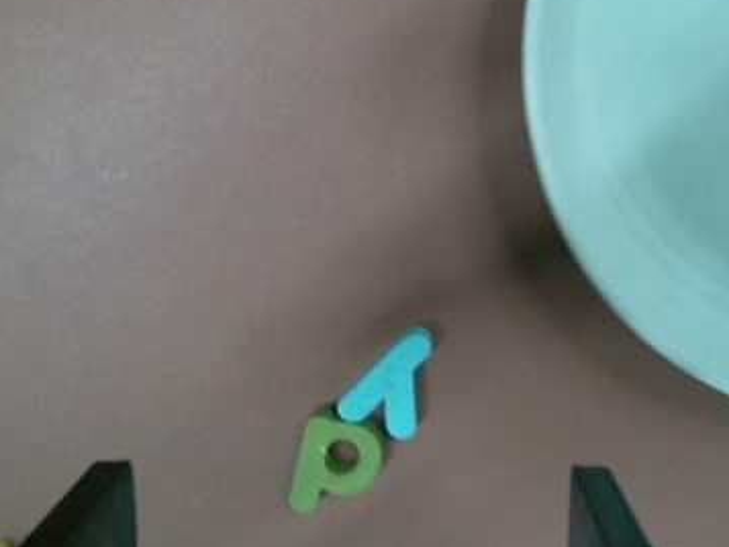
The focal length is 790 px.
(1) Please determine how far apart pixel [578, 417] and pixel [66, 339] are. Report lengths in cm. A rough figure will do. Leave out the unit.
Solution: 16
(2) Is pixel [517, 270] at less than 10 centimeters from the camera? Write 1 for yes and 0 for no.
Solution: 0
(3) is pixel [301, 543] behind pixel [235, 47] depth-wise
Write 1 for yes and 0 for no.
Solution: 1
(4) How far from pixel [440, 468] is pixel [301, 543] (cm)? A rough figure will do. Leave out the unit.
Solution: 5
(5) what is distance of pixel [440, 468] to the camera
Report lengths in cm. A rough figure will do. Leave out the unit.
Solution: 25
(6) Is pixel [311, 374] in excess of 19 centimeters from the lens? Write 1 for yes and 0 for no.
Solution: 1
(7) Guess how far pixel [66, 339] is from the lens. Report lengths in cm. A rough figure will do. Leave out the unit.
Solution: 24
